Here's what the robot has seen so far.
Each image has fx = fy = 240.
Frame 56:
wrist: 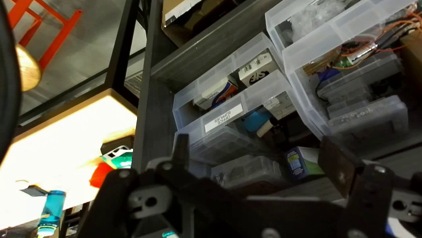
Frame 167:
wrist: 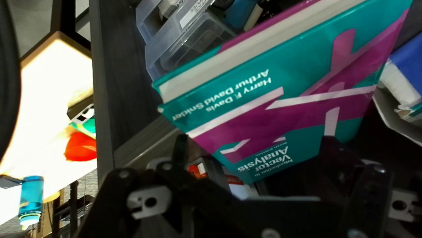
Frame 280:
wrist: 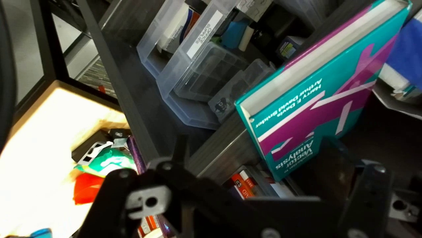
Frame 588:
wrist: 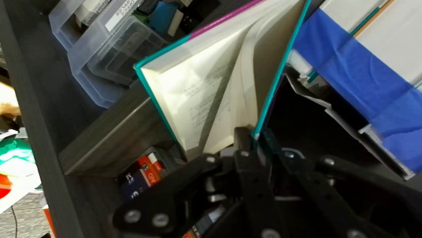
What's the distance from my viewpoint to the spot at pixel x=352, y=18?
251 mm

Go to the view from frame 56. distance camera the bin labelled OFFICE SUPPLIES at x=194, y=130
489 mm

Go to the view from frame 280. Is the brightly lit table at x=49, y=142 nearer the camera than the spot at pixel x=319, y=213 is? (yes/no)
no

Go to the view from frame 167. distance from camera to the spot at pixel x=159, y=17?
494 mm

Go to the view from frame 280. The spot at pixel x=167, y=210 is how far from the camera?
116 mm

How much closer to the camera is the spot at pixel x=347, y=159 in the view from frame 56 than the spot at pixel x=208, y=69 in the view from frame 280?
300 mm

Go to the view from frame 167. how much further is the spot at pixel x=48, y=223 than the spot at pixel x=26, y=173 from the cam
1373 mm

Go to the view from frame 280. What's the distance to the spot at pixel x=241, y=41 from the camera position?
471 mm

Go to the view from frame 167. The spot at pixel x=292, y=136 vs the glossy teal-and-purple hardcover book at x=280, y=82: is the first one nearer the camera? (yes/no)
no

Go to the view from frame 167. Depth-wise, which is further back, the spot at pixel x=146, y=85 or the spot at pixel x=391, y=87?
the spot at pixel x=146, y=85

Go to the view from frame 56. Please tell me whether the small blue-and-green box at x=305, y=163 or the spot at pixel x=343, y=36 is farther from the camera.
the small blue-and-green box at x=305, y=163

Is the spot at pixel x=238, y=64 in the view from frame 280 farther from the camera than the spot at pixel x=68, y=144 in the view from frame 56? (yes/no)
no

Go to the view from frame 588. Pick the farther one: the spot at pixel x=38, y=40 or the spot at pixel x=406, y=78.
the spot at pixel x=38, y=40

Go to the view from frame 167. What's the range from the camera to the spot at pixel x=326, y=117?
231 mm

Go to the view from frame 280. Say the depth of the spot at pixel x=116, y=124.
861 mm

